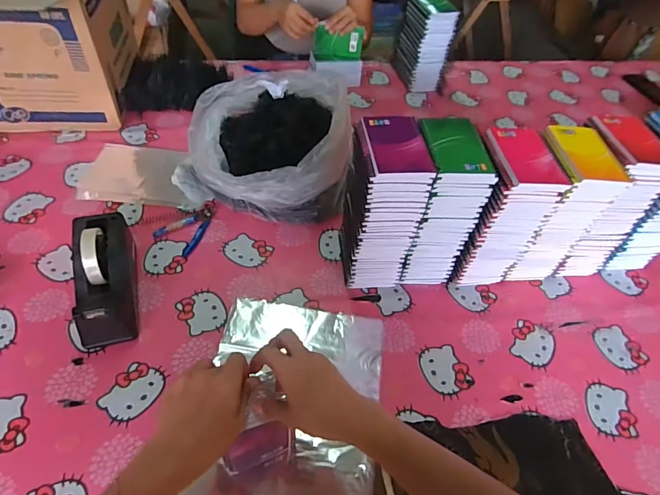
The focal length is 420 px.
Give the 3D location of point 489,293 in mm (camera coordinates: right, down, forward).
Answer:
(296, 86, 781)

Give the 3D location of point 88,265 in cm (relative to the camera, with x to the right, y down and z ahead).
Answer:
(-35.9, 2.6, 62.3)

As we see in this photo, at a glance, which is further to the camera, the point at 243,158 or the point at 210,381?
the point at 243,158

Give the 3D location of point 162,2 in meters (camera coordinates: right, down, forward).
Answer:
(-0.975, -1.422, 2.433)

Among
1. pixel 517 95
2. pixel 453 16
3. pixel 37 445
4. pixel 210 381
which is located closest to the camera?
pixel 210 381

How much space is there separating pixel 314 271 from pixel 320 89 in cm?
39.2

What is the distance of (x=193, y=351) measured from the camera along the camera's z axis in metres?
0.659

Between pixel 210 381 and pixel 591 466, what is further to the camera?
pixel 591 466

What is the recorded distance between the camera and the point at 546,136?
26.34 inches

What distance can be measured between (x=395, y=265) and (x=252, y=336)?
0.880ft

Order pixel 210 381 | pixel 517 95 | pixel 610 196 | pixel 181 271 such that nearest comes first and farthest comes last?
pixel 210 381
pixel 610 196
pixel 181 271
pixel 517 95

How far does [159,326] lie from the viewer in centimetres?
68.0

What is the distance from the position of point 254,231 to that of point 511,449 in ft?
1.859

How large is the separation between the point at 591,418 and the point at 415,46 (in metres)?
0.988

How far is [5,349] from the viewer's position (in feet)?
2.094

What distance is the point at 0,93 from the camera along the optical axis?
0.907 metres

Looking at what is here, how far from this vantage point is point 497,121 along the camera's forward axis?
46.15 inches

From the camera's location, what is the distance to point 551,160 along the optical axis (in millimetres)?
625

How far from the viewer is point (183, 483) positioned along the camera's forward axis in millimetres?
378

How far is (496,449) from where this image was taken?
23.71 inches

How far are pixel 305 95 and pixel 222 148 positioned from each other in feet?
0.733

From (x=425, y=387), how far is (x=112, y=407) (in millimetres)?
462

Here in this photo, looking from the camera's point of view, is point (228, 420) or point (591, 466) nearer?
point (228, 420)
